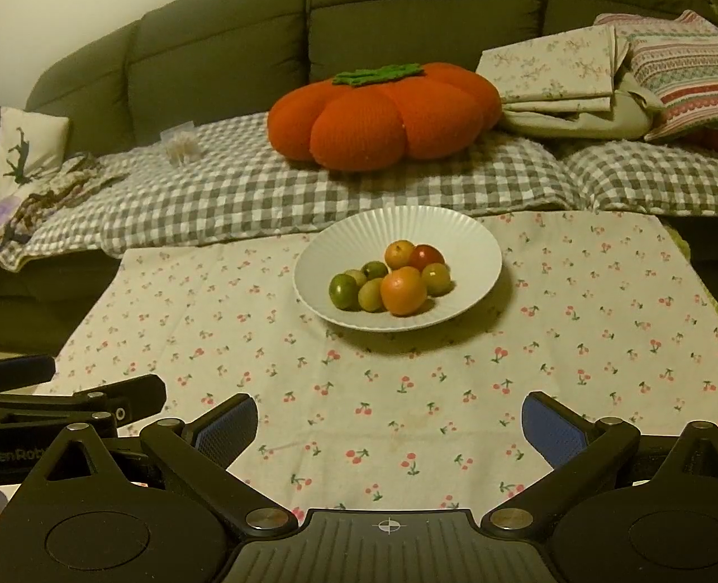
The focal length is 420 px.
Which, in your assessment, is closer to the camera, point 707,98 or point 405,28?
point 707,98

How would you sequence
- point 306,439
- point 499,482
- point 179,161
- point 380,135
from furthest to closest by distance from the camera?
point 179,161
point 380,135
point 306,439
point 499,482

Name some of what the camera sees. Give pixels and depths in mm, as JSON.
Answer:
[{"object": "white ribbed plate", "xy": [469, 240], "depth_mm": 434}]

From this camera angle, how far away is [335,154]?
515 millimetres

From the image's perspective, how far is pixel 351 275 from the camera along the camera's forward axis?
0.413 metres

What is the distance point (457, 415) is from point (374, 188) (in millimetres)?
341

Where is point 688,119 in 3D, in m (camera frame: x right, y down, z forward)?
(0.510, -0.277, 0.461)

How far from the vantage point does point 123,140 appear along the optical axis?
106.8 centimetres

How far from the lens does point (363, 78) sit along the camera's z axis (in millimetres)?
568

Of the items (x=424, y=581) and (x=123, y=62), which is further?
(x=123, y=62)

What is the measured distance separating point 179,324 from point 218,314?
5.1 cm

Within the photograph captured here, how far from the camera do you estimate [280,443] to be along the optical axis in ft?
1.022

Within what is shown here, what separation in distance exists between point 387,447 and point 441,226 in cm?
26.5

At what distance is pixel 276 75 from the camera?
94.0 cm

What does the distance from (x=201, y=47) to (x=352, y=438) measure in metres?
1.092

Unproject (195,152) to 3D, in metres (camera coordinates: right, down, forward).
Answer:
(-0.325, -0.272, 0.747)

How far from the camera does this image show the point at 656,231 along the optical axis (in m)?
0.413

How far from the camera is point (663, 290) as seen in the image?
13.81 inches
